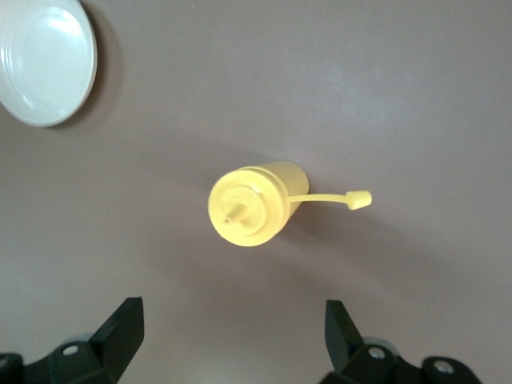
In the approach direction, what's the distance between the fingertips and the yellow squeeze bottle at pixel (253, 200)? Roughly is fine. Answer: 7cm
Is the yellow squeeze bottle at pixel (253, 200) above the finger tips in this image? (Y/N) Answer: Y
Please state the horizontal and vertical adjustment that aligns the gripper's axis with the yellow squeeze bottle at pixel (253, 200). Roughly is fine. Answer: right by 1cm, up by 5cm
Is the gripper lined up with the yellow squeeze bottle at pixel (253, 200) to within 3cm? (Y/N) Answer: N
